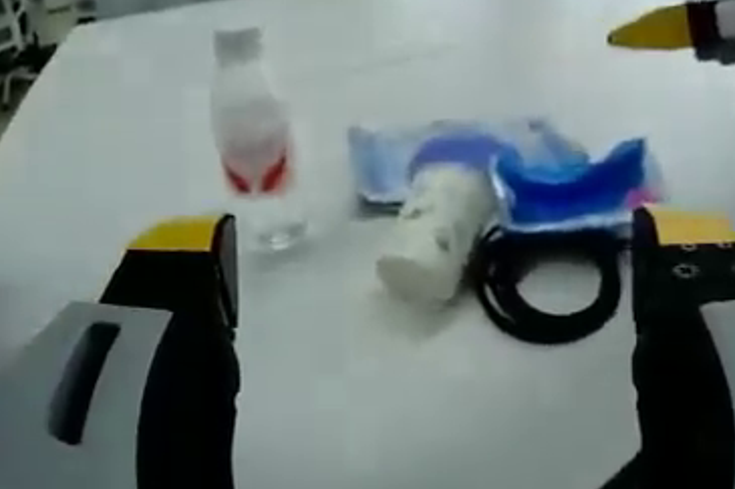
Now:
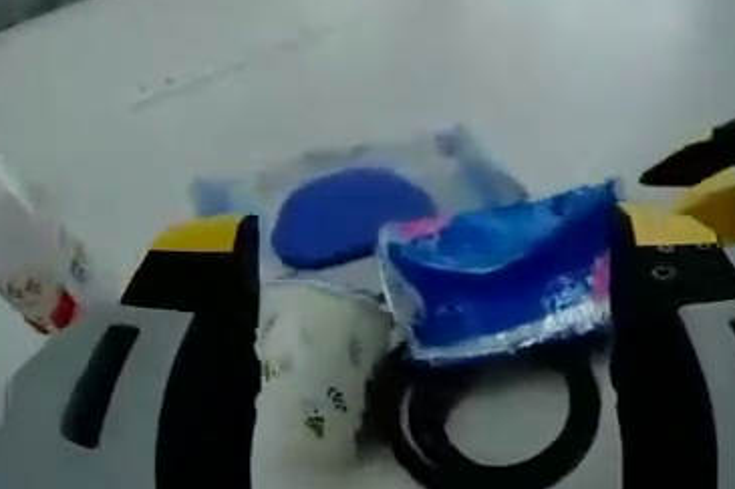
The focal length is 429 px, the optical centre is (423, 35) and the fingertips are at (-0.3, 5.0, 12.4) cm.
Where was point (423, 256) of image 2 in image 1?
[518, 169]
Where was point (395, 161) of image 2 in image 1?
[498, 132]
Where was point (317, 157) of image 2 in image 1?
[442, 124]
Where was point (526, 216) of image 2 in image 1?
[584, 162]
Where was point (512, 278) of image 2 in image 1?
[571, 192]
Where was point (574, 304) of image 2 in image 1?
[610, 214]
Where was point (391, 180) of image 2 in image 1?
[494, 141]
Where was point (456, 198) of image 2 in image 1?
[536, 153]
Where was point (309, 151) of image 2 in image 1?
[436, 121]
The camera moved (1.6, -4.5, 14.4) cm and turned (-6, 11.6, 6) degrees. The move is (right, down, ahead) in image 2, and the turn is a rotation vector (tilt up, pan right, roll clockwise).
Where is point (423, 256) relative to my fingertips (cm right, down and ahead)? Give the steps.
Match in image 1: (518, 169)
Lens distortion: too large to triangulate
Depth ≈ 19.4 cm
Right of the camera ≈ 0.0 cm
Down from the camera ≈ 11.0 cm
Offset = (right, down, depth) - fingertips = (0.0, 11.0, 19.4) - (-0.3, 5.0, 12.4) = (0.3, 6.0, 7.0) cm
Is that point where the fingertips would close? no
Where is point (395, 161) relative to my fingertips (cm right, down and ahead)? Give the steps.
Match in image 1: (498, 132)
Lens distortion: small
Without the rotation = (498, 132) rotated by (6, -11.6, -6) degrees = (417, 81)
Shift in y = 81 - 161 = -80 px
Pixels from centre = 81 - 35 = 46 px
Depth = (focal length × move down - pixels from centre × move ahead) / shift = (429 × (-4.5) - 46 × 14.4) / (-80) = (-1930.5 - 662.4) / (-80) = -2592.9 / (-80) = 32.4 cm
Right of the camera ≈ -2.2 cm
Down from the camera ≈ 9.9 cm
Offset = (right, down, depth) - fingertips = (-2.2, 9.9, 32.4) - (-0.3, 5.0, 12.4) = (-1.9, 4.9, 20.0) cm
Is that point where the fingertips would close? no
